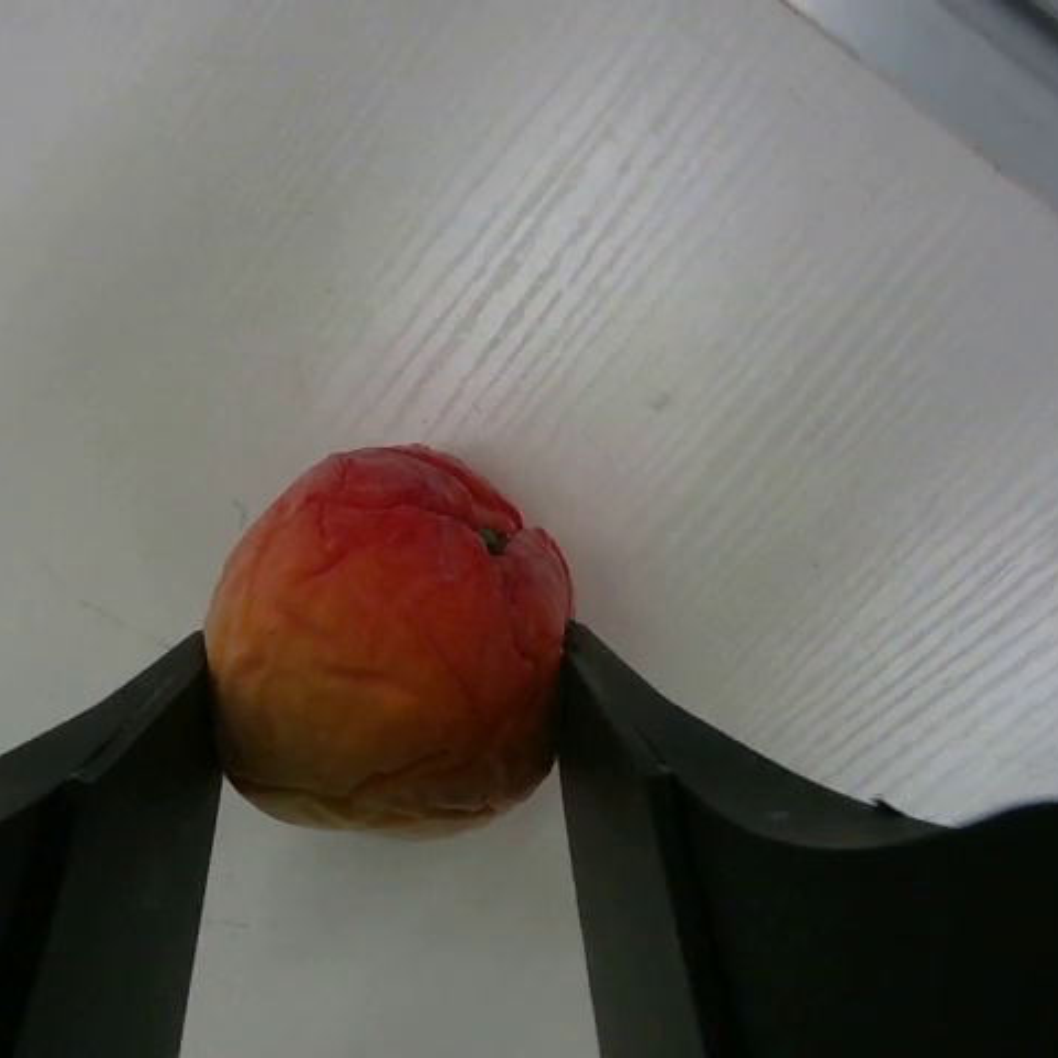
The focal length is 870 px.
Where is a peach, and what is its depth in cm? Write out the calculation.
Position in the image: (386, 622)
Endpoints: (205, 621), (561, 655)
Size in the image = sqrt((561 - 205)**2 + (655 - 621)**2) = 358 px
True size ~ 5.3 cm
Distance from the camera = focal length * true size / size in the image = 870 * 5.3 / 358 = 12.9 cm
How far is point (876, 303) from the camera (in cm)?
15.3
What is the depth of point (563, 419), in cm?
16.9
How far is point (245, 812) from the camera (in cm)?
19.9
